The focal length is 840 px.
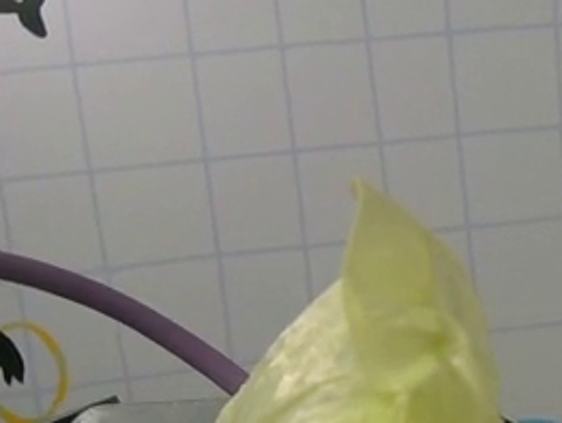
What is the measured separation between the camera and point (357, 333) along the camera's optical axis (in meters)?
0.091

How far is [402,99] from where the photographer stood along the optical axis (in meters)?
0.636

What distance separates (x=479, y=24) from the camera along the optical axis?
63.5cm

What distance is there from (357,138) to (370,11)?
9.4cm

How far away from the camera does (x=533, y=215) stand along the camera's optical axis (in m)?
0.640

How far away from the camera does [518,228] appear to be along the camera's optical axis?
25.21 inches

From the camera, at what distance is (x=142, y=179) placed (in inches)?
24.98

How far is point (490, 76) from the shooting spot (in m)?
0.636

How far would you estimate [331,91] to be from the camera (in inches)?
25.00

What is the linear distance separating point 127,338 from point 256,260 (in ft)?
0.372

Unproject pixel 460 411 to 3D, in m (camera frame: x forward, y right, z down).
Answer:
(0.086, 0.019, 0.021)

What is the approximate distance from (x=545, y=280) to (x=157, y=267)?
299mm

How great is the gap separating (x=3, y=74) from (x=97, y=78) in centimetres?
6.8

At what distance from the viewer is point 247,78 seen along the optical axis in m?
0.634

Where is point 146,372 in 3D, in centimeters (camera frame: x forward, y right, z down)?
(64.0, -10.1, 12.3)

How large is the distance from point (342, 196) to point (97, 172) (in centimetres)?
18.2

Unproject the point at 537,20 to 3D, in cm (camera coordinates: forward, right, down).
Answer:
(63.5, 19.5, -14.5)

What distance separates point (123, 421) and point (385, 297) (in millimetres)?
80
